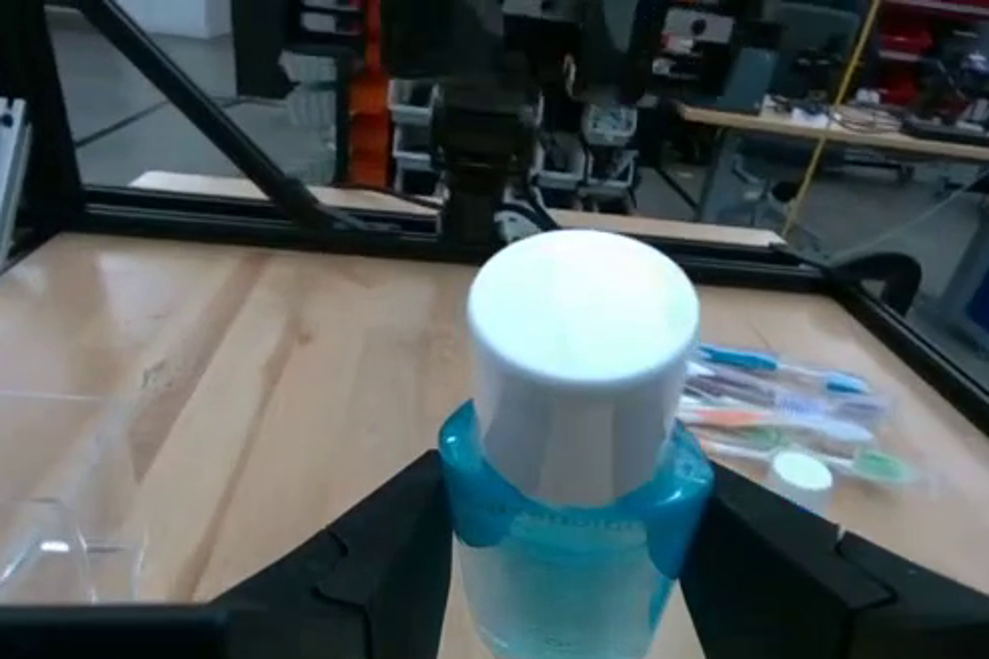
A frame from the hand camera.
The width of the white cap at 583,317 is 23 millimetres.
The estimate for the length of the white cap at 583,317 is 33 millimetres.
